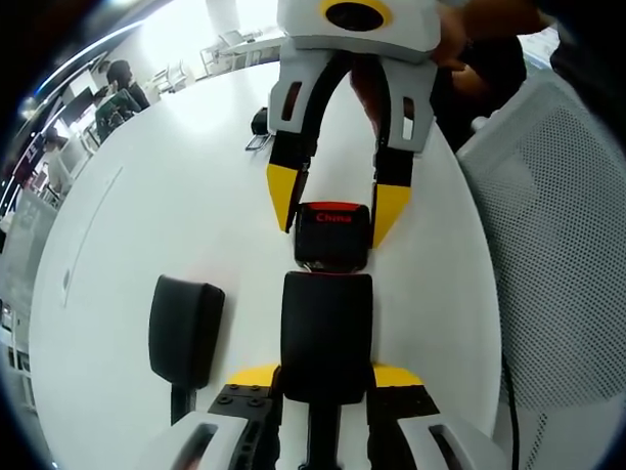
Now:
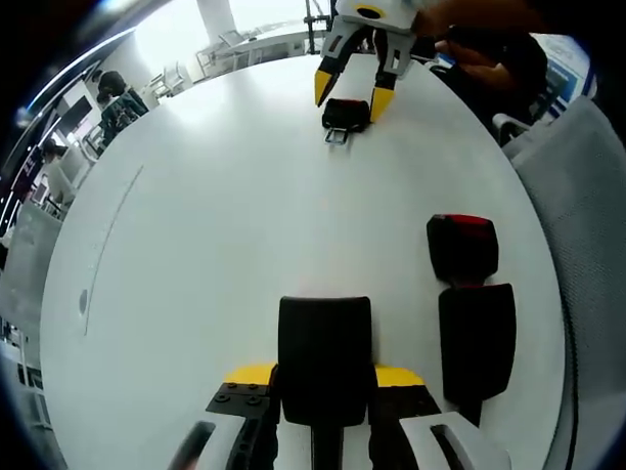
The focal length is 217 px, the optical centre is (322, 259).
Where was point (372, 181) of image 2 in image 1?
hidden
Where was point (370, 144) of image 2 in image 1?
hidden
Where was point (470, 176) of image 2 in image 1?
hidden
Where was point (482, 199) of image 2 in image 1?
hidden
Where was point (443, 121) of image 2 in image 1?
hidden
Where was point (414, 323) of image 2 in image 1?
[281, 295]
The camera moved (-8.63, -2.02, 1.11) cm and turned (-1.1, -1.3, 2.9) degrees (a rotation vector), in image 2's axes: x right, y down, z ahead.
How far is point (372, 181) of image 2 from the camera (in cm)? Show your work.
Same point in image 1: hidden, so can't triangulate
Estimated depth ≈ 18.2 cm
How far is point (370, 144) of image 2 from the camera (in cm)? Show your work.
Same point in image 1: hidden, so can't triangulate
Estimated depth ≈ 20.2 cm
